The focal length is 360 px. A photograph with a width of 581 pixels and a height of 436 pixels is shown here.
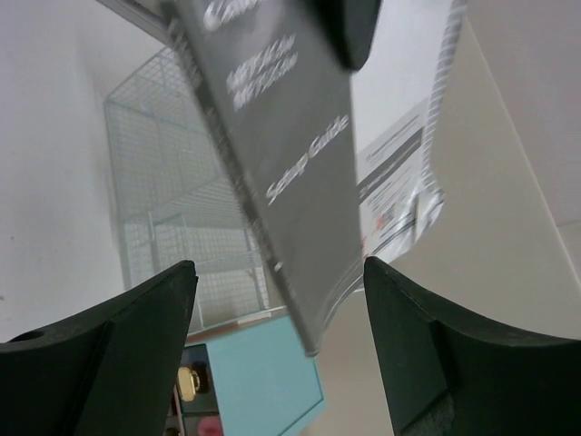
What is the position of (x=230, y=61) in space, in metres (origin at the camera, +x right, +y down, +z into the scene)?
(-0.022, -0.057, 0.129)

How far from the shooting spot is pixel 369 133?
223 mm

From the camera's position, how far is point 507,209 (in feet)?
1.867

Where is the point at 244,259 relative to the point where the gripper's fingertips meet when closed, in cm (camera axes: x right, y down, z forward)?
(-9.6, 6.3, 61.8)

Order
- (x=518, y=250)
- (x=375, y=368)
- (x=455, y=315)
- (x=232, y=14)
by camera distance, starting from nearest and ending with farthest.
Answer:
(x=455, y=315) < (x=232, y=14) < (x=518, y=250) < (x=375, y=368)

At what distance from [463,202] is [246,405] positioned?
465 mm

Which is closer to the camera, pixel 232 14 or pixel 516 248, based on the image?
pixel 232 14

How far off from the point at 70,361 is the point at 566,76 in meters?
0.726

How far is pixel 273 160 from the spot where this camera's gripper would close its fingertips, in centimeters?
5.1

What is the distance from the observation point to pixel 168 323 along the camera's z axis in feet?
0.379

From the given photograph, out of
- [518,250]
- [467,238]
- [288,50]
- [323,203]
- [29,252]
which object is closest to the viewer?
[288,50]

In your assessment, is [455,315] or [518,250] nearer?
[455,315]

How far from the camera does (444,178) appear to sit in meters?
0.629

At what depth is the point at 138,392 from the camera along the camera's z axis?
94mm

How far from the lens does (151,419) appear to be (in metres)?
0.102

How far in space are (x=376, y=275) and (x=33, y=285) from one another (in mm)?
450

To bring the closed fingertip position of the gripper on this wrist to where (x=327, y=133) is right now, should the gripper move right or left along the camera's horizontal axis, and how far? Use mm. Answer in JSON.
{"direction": "right", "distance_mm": 24}

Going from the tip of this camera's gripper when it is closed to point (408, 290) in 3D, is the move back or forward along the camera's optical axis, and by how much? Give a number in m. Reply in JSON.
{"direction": "back", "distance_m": 0.045}

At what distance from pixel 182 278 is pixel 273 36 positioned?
0.099 m

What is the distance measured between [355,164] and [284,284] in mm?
87

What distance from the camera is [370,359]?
67.2 centimetres

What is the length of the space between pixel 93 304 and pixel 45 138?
23.7 centimetres

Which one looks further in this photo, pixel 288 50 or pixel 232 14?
pixel 288 50

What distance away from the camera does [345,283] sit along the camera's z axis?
0.277 metres

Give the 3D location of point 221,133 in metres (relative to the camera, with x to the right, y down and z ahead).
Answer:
(-0.028, -0.034, 0.140)

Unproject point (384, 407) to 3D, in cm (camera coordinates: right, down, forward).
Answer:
(16.8, 34.0, 64.8)

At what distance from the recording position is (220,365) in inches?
16.91
